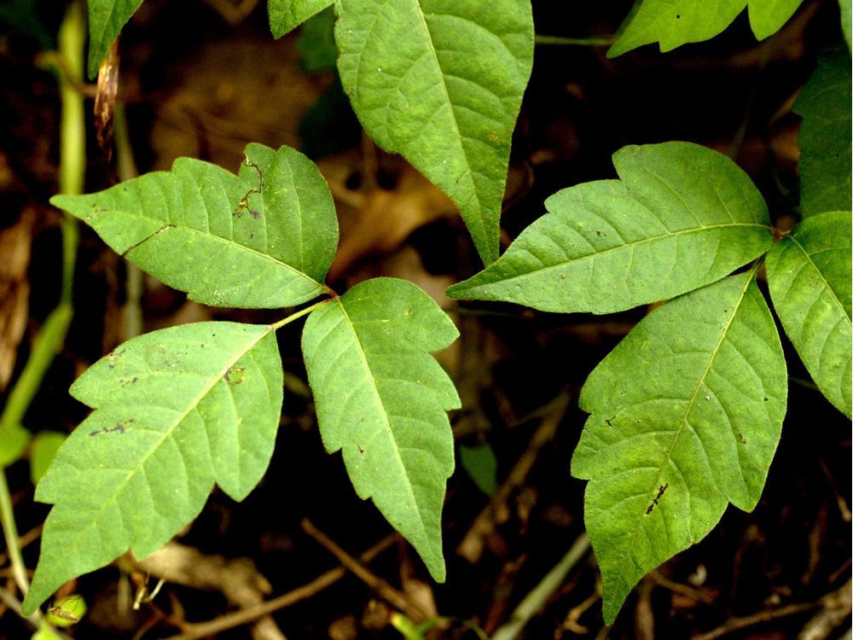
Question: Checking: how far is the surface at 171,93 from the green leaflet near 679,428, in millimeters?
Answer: 241 mm

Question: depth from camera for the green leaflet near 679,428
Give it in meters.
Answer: 0.235 m

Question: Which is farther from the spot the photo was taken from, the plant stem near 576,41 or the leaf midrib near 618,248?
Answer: the plant stem

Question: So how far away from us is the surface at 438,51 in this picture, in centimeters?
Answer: 22.3 cm

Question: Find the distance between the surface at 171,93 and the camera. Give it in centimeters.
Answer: 39.4 cm

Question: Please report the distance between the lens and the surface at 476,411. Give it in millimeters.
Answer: 332 mm

